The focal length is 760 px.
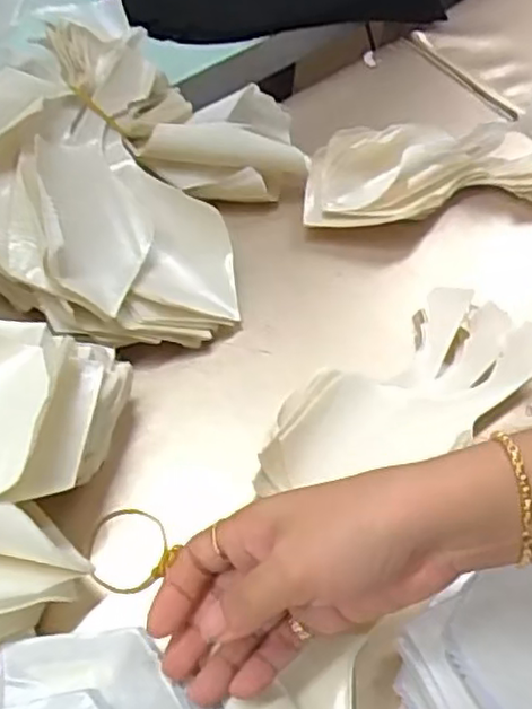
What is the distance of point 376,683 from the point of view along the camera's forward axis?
380mm

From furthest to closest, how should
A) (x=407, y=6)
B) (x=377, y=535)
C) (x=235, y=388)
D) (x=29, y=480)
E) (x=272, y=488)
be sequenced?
(x=407, y=6), (x=235, y=388), (x=272, y=488), (x=29, y=480), (x=377, y=535)

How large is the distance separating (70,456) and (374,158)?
0.29m

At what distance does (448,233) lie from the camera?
0.55 metres

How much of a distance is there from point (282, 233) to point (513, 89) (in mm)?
243

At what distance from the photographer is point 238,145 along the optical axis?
0.51 meters

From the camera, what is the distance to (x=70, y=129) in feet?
1.55

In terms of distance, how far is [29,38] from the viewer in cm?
48.7

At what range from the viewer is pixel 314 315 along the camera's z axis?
50.1 cm

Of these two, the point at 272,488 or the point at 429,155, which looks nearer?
the point at 272,488

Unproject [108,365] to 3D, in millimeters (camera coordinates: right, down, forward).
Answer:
(-85, 6, 410)

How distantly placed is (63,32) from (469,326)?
31.1 cm

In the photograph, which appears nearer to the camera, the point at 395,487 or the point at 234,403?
the point at 395,487

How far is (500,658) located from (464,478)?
0.377 ft

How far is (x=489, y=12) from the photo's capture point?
0.66 metres

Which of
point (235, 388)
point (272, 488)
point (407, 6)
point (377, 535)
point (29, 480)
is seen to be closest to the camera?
point (377, 535)

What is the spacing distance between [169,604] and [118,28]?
351 millimetres

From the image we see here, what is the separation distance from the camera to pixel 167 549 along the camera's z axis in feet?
1.33

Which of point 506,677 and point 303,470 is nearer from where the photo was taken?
point 506,677

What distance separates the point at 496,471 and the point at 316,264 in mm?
249

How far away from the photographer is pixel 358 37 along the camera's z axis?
620 millimetres

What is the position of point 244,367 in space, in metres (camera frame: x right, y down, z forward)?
(-0.013, 0.008, 0.471)

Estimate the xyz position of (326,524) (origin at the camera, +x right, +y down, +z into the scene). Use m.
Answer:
(0.024, 0.066, 0.297)
